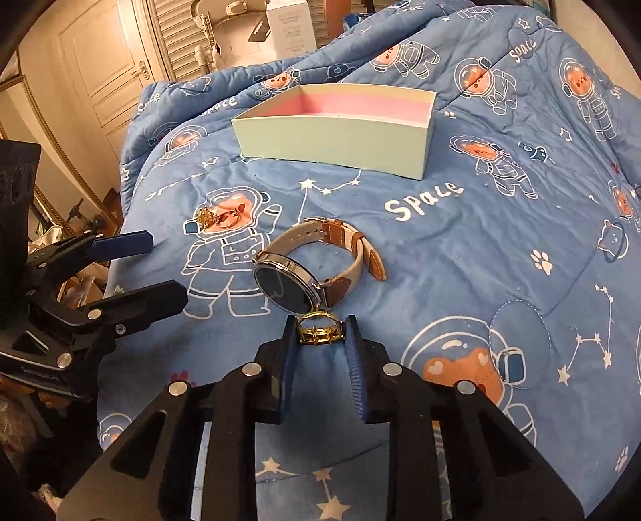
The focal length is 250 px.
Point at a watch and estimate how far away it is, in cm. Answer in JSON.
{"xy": [285, 281], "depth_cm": 11.6}
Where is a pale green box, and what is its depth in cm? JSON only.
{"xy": [359, 125], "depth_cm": 17.6}
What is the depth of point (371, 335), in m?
0.12
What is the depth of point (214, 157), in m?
0.27
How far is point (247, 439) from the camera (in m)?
0.05
